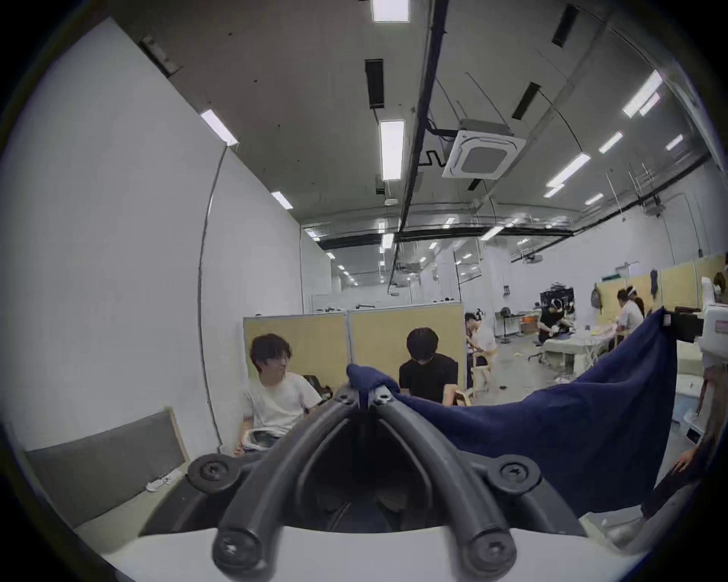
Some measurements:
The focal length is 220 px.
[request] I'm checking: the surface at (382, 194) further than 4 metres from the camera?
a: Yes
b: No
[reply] a
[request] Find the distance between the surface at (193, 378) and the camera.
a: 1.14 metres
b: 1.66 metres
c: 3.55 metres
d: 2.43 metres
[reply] a
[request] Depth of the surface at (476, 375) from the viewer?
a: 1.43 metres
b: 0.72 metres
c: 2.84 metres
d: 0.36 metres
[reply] c
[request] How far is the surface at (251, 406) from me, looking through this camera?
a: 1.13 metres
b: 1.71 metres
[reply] a
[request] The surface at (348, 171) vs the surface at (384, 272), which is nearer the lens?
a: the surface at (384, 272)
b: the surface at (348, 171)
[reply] b
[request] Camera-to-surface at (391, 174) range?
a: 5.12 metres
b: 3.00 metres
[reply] b
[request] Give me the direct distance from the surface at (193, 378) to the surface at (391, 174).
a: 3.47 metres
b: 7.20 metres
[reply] a
